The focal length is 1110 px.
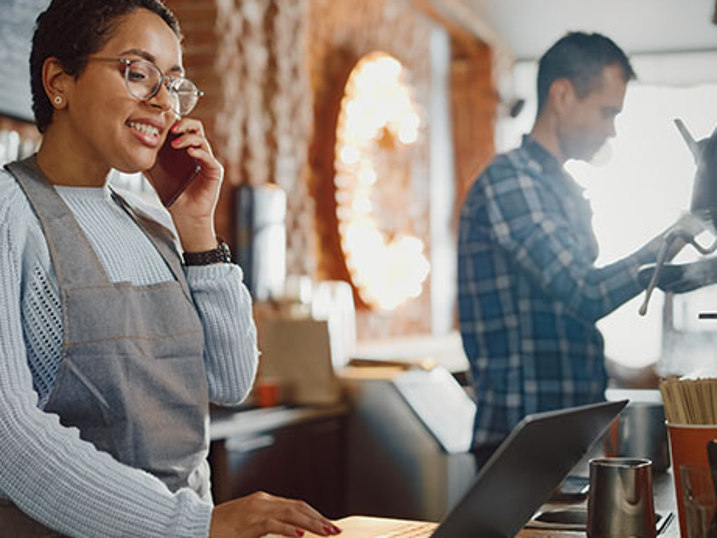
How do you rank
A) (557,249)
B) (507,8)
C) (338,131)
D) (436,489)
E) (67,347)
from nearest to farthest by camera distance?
(67,347) < (557,249) < (436,489) < (338,131) < (507,8)

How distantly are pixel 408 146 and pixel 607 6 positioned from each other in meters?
1.84

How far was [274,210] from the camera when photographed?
14.9ft

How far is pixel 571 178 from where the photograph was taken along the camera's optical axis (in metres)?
3.06

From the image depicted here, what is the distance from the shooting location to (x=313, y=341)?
14.3 feet

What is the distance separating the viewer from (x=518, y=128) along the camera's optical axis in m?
9.62

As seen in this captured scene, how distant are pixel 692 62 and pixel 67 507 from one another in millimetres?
8595

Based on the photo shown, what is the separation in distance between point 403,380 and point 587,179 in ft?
19.0

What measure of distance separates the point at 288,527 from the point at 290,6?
3.85 meters

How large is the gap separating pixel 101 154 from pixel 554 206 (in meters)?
1.51

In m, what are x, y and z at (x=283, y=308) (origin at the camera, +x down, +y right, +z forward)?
(0.16, -0.31, 4.55)

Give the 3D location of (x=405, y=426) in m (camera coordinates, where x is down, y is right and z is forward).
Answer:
(0.62, 0.18, 4.32)

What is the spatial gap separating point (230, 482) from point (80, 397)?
207 centimetres

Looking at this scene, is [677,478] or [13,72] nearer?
[677,478]

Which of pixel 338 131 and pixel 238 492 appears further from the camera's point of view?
pixel 338 131

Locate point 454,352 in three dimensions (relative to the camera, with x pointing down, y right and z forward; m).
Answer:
(0.53, 0.61, 7.04)

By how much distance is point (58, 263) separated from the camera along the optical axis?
1.55 m

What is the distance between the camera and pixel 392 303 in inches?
252

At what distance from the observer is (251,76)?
4573 mm

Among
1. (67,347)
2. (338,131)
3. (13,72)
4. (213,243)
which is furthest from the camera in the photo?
(338,131)

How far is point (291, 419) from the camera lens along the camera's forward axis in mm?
3963

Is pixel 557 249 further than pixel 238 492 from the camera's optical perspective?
No

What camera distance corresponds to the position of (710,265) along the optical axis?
2.19 metres
